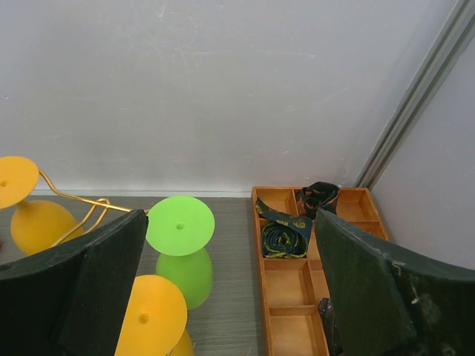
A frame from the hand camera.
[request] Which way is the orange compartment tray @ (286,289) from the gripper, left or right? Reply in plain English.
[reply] That's right.
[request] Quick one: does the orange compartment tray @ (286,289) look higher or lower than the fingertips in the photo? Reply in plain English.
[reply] The orange compartment tray @ (286,289) is lower in the photo.
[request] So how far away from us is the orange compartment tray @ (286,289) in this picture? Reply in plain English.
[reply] Maybe 53.4 cm.
